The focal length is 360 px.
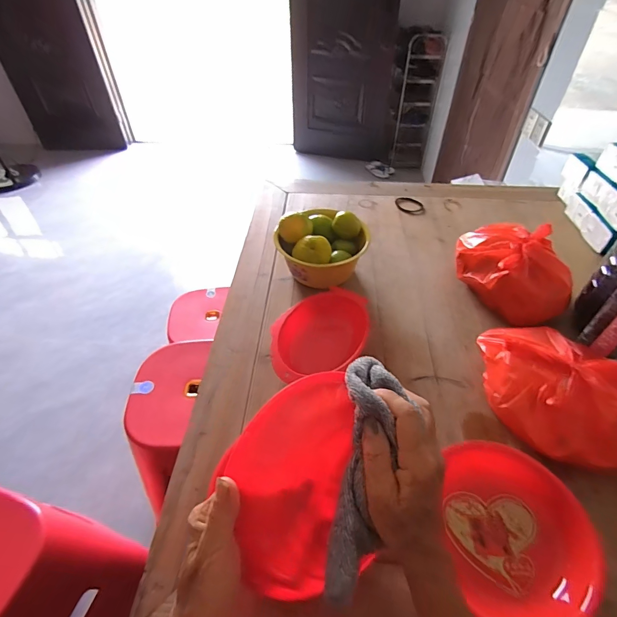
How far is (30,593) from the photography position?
2.264 feet

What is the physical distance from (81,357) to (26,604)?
2.879 ft

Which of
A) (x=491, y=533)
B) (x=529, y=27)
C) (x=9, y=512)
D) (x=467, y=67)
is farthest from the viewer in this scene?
(x=467, y=67)

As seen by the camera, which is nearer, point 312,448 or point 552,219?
point 312,448

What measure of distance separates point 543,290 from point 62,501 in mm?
1554

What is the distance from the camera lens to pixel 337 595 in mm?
260

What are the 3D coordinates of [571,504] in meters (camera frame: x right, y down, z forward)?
(0.312, 0.232, 0.431)

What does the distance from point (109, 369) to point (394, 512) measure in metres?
1.35

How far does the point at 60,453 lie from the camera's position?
4.254 feet

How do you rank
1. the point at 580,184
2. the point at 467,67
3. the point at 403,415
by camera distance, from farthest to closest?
1. the point at 467,67
2. the point at 580,184
3. the point at 403,415

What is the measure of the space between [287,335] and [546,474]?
15.66 inches

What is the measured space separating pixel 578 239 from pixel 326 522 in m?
0.90

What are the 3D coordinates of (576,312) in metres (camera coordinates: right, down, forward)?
(0.472, 0.006, 0.641)

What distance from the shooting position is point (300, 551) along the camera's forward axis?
10.70 inches

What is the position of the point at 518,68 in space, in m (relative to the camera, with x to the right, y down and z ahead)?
(0.827, -0.947, 1.434)

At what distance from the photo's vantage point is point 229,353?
2.040ft

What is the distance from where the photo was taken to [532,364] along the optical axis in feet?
1.65

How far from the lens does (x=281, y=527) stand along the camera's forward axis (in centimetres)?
27.3

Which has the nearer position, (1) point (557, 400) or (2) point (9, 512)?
(1) point (557, 400)

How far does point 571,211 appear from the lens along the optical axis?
2.859 ft

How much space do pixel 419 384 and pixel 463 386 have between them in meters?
0.07

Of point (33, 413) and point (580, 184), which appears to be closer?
point (580, 184)

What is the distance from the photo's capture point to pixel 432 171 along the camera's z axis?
2.48m
